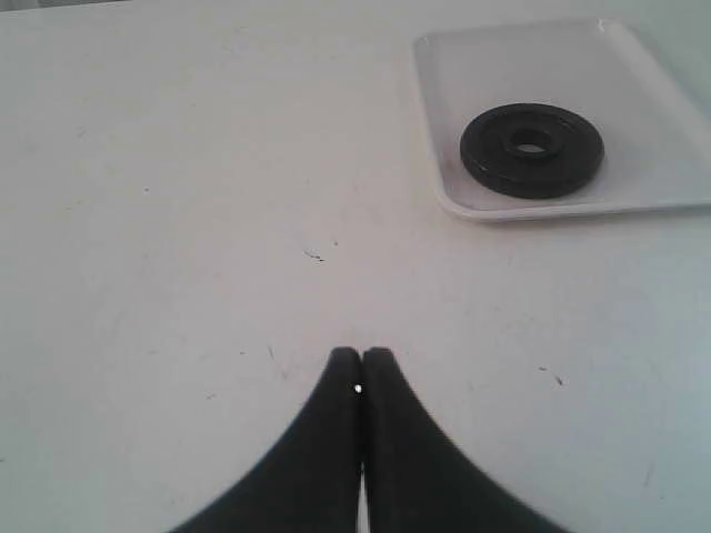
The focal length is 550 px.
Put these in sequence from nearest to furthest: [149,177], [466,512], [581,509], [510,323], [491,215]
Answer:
[466,512], [581,509], [510,323], [491,215], [149,177]

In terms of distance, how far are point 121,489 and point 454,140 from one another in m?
0.297

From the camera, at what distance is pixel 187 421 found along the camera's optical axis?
25.6 centimetres

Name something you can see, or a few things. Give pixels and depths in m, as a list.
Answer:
- pale tray (656, 100): 0.419 m
- black plate (532, 150): 0.376 m

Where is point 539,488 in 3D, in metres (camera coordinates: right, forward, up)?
(0.076, 0.225, -0.100)

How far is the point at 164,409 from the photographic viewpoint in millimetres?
261

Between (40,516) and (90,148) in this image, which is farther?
(90,148)

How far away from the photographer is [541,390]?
10.04 inches

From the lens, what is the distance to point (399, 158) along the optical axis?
0.390 metres

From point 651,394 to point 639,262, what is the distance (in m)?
0.084

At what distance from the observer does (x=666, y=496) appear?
21.9 cm

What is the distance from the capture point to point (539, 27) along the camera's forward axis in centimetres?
51.5

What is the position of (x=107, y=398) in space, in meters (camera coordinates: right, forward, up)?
(-0.119, 0.267, -0.076)

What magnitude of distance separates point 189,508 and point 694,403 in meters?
0.224

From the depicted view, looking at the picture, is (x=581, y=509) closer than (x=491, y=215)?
Yes

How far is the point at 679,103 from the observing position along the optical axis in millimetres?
408

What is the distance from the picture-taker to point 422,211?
1.141ft

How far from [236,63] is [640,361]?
16.34 inches
